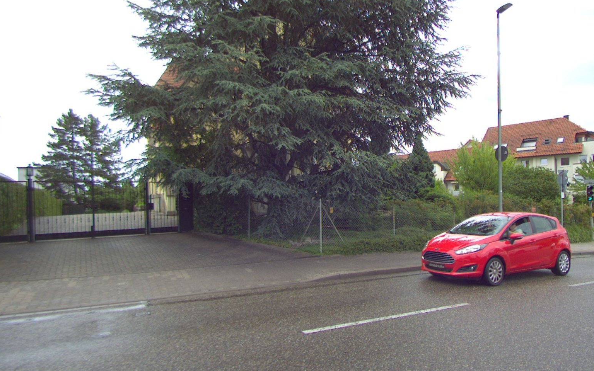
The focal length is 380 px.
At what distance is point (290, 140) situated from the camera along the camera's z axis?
1057 cm

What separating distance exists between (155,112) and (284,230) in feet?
18.0

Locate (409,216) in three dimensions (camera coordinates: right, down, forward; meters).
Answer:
(4.61, 1.22, 15.22)

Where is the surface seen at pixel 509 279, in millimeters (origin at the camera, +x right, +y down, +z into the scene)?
(4421, 1869, 7521)

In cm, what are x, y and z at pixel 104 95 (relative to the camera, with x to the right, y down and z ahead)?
(-598, -270, 1257)

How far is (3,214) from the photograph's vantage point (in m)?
14.9

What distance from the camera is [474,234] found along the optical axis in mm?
8047

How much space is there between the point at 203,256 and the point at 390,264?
5014 millimetres

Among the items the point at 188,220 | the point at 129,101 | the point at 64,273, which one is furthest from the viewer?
the point at 188,220

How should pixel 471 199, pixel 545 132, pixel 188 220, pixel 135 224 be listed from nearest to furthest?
pixel 471 199, pixel 188 220, pixel 135 224, pixel 545 132

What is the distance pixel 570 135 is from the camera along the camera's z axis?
50.1 meters

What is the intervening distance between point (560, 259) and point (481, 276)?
7.31ft

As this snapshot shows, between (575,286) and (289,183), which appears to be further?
(289,183)

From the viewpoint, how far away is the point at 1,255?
10.2 meters

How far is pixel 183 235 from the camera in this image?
13746mm

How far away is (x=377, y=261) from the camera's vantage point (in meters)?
10.1

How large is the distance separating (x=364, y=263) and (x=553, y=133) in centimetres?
5600

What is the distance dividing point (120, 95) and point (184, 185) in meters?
3.31

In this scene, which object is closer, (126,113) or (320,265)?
(320,265)

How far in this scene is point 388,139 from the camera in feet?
44.6

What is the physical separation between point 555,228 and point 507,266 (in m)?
2.09

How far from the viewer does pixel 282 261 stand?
32.7 feet

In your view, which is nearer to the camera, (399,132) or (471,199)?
(471,199)
